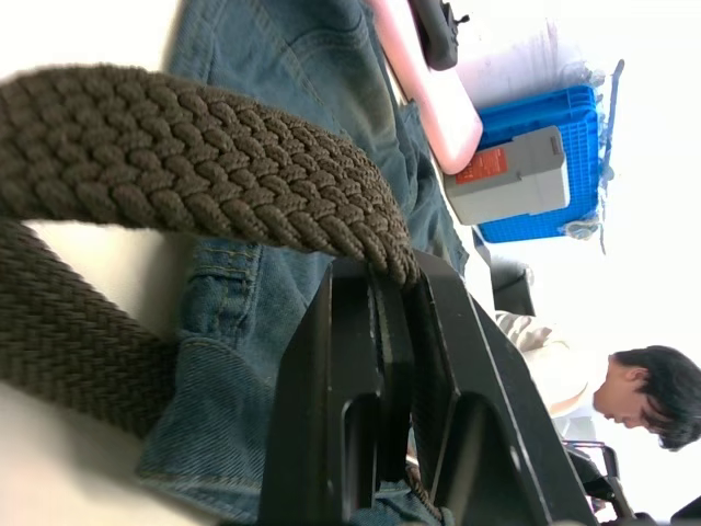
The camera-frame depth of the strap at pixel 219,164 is 2.5 inches.
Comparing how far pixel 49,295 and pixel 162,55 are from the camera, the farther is pixel 162,55.
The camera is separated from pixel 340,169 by 2.8 inches.
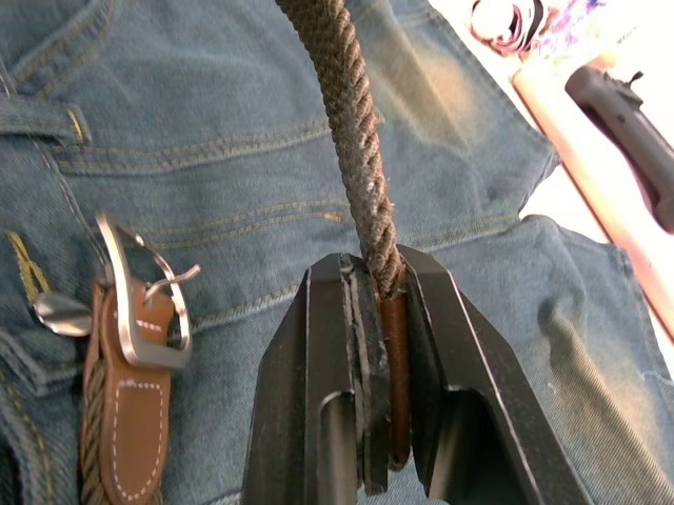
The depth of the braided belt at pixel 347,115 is 3.3 inches.
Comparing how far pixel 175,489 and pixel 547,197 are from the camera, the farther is pixel 547,197.
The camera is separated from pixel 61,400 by 4.5 inches.
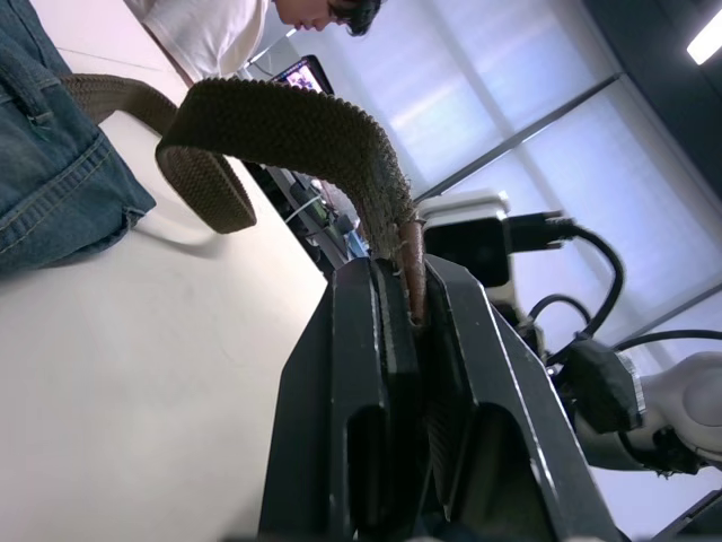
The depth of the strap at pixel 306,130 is 3.1 inches.
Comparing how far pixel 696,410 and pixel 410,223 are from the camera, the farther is pixel 696,410.
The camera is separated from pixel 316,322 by 2.7 inches.
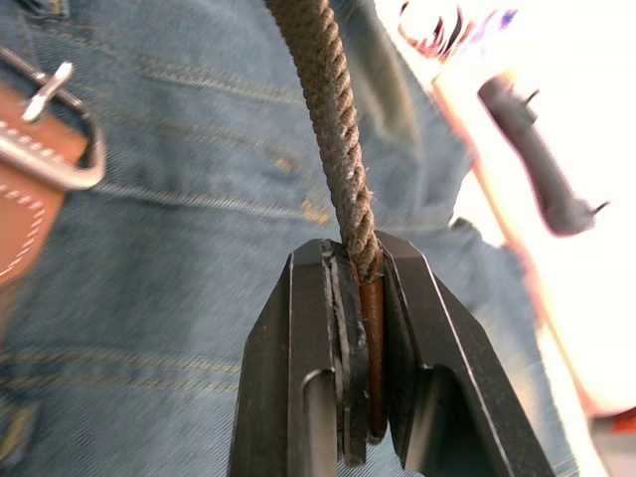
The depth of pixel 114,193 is 5.5 inches.
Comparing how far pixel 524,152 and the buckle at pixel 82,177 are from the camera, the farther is pixel 524,152.
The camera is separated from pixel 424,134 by 14.6 inches.
